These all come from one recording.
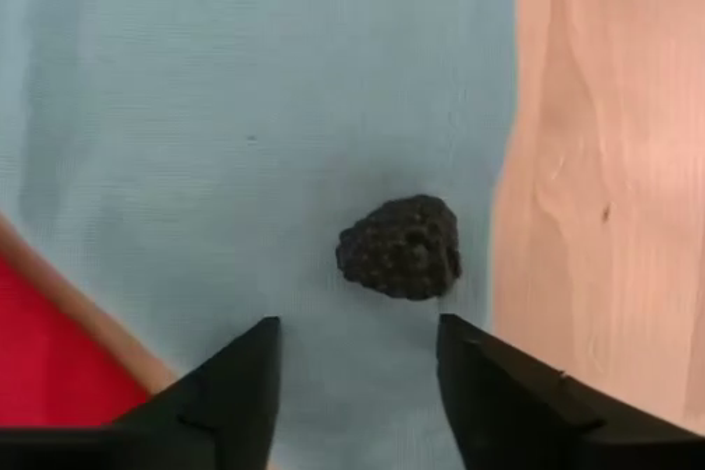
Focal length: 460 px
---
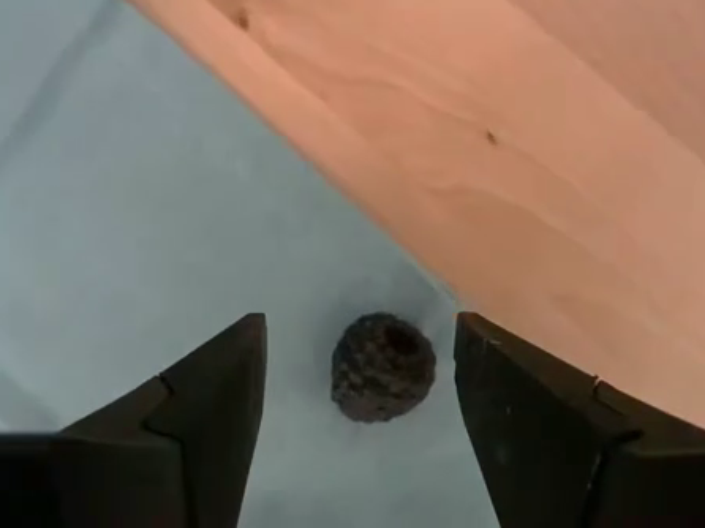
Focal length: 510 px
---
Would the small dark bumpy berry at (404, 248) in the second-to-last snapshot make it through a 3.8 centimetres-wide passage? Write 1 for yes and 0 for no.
1

